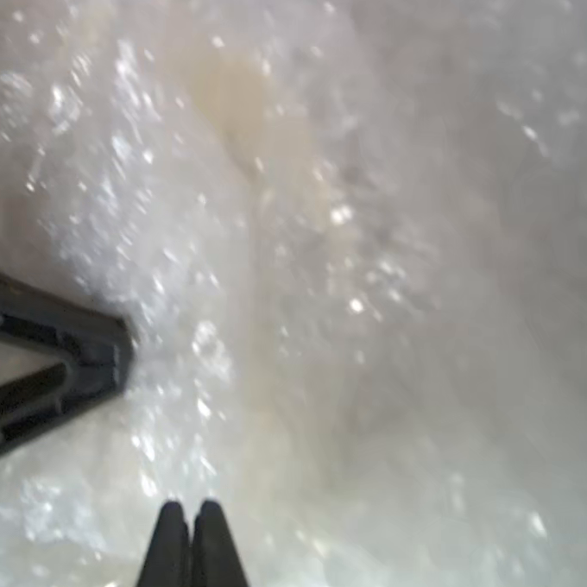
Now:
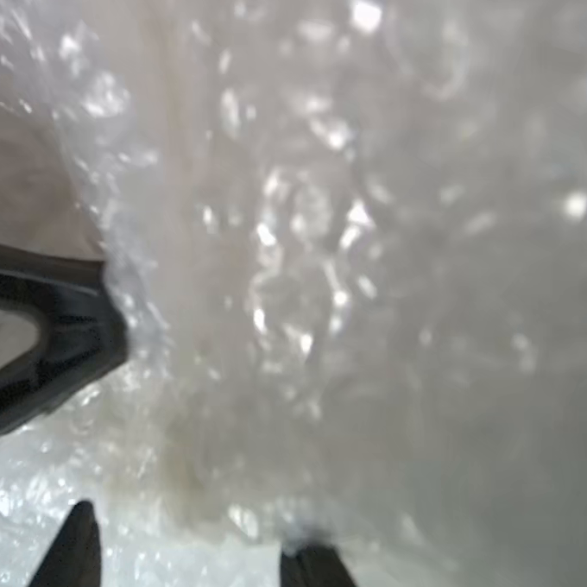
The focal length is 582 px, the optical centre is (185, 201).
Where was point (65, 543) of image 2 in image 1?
on the gripper
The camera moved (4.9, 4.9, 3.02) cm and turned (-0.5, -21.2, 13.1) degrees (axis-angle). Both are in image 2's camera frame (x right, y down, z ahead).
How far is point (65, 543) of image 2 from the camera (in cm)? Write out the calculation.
Match in image 1: it moves with the camera, so can't triangulate
Estimated depth ≈ 8.2 cm
